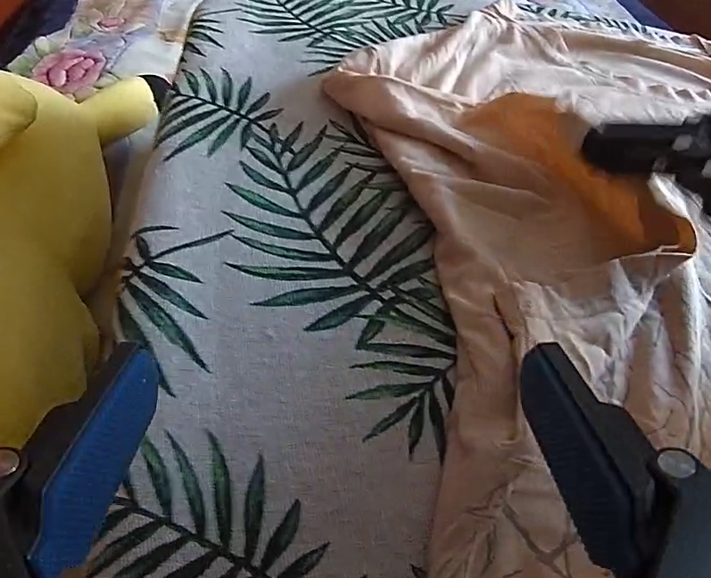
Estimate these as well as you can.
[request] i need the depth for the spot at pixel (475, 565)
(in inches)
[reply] 5.3
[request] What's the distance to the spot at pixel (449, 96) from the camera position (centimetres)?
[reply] 25.5
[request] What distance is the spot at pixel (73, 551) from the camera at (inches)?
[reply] 2.7
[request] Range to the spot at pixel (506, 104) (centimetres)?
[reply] 23.8
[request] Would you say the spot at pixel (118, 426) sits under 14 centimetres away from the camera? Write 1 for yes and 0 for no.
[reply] 1
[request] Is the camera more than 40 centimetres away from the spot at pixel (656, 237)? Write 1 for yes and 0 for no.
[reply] 0
